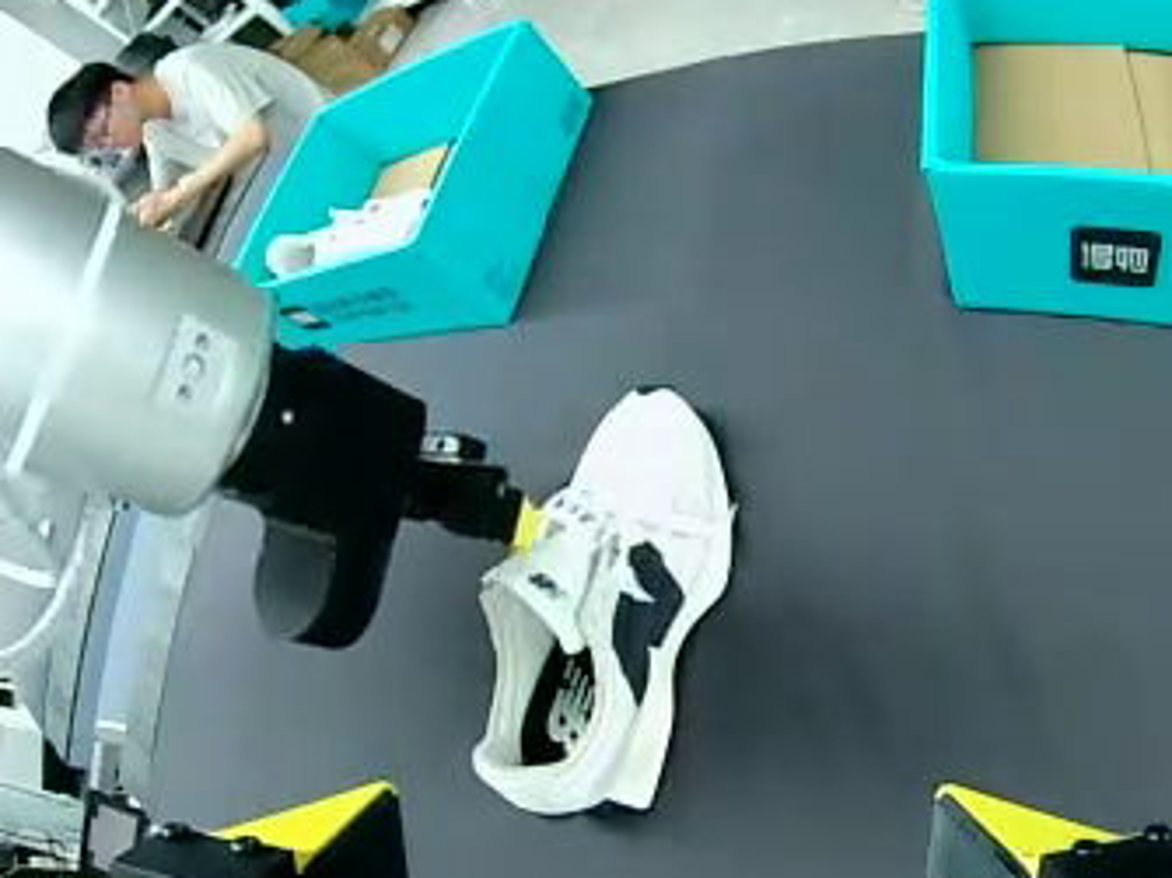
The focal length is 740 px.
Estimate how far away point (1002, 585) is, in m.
0.406
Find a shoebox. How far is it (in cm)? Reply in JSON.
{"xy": [495, 99], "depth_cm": 58.5}
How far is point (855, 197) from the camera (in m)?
0.528
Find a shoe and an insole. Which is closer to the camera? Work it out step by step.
Shoe: at (589, 613), depth ≈ 41.6 cm
Insole: at (558, 718), depth ≈ 46.1 cm
Compare the depths: 41.6 < 46.1
Answer: shoe
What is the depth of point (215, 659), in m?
0.749
